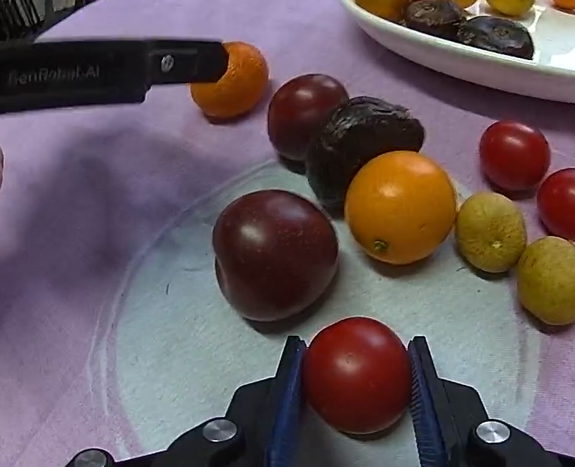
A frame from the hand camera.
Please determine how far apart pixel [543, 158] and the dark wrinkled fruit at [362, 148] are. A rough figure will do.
7 cm
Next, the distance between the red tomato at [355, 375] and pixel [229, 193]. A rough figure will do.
11 cm
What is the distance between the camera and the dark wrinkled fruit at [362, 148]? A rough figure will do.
15 cm
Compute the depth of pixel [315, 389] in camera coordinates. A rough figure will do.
11 cm
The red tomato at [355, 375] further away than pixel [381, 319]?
No
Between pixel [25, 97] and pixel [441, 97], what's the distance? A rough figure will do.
19 cm
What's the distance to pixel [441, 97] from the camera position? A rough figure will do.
21 cm
